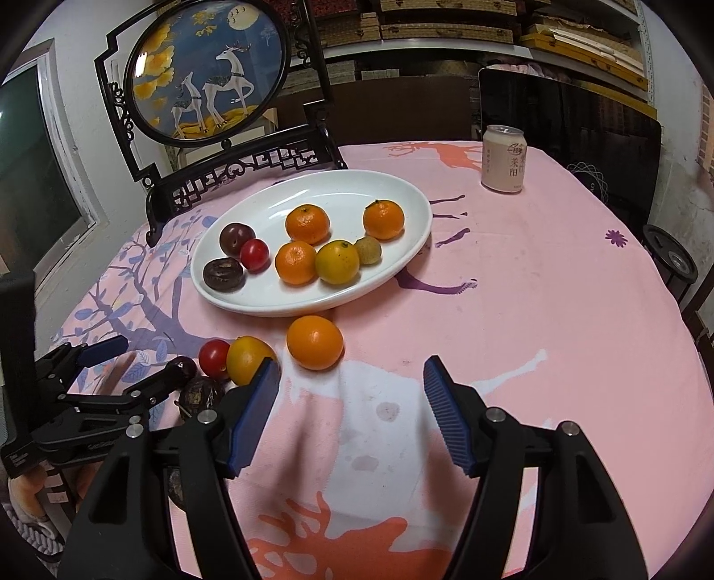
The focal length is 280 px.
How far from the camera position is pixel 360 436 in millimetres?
148

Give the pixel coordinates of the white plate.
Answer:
(232, 302)

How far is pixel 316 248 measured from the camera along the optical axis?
11.11 inches

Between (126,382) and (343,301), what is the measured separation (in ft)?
0.765

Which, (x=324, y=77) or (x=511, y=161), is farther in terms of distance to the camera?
(x=324, y=77)

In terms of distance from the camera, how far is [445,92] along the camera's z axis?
0.821 metres

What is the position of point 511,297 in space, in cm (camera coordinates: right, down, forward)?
(13.0, 0.5, 19.9)

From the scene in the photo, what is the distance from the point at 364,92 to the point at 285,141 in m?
0.729

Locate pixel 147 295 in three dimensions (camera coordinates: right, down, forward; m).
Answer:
(-0.274, 0.006, 0.289)

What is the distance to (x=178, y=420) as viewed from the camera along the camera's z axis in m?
0.165

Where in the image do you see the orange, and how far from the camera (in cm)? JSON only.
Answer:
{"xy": [314, 342], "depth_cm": 17.1}

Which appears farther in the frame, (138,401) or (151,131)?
(151,131)

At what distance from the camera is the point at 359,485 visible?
12.6 centimetres

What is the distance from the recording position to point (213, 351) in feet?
0.586

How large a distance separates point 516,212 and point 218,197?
507mm

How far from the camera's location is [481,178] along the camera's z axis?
34.9 centimetres

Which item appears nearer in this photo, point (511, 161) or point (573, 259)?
point (573, 259)

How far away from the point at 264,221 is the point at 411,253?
8.60 inches

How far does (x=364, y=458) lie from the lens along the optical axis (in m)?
0.137
